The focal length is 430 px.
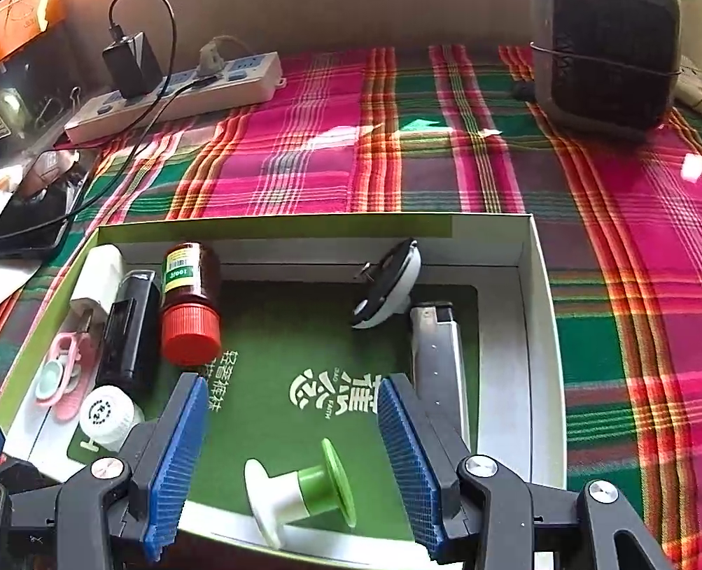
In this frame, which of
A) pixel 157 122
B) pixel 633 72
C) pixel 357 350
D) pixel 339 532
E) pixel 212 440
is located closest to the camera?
pixel 339 532

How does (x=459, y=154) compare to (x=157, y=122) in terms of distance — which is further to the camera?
(x=157, y=122)

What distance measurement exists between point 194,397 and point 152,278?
131mm

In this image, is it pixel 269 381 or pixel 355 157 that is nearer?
pixel 269 381

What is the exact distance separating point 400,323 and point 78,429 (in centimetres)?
17.0

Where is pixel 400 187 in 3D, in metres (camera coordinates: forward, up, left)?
(0.265, 0.061, -0.032)

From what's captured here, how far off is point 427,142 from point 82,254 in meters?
0.239

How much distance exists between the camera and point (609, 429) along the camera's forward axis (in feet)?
0.500

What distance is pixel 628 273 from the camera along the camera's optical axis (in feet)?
0.655

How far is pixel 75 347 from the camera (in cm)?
18.7

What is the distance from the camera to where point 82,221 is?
0.299 meters

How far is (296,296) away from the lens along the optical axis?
0.711 feet

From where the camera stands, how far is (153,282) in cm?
21.2

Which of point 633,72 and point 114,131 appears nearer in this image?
point 633,72

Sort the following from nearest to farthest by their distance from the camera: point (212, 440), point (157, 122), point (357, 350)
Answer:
1. point (212, 440)
2. point (357, 350)
3. point (157, 122)

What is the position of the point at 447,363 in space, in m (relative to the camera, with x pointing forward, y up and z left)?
(0.171, -0.032, -0.040)

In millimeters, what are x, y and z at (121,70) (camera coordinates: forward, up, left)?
(365, 228, 234)

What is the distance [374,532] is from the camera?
14.1 centimetres

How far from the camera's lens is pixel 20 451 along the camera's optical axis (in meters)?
0.160

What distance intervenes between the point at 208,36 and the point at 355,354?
48.9 cm

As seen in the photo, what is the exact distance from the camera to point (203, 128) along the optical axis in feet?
1.156

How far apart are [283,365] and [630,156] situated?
285mm

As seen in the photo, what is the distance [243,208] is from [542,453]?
0.735ft
